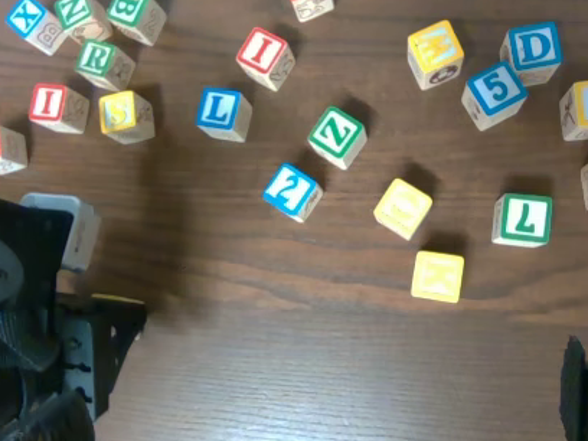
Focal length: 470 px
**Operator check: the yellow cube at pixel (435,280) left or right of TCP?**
right

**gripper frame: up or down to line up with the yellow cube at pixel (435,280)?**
The gripper should go down.

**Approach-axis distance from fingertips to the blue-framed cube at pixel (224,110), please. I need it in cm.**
Estimated 28.2 cm.

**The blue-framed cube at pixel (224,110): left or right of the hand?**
Left, that's it.

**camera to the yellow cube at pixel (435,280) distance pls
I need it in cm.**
30.7 cm or so.

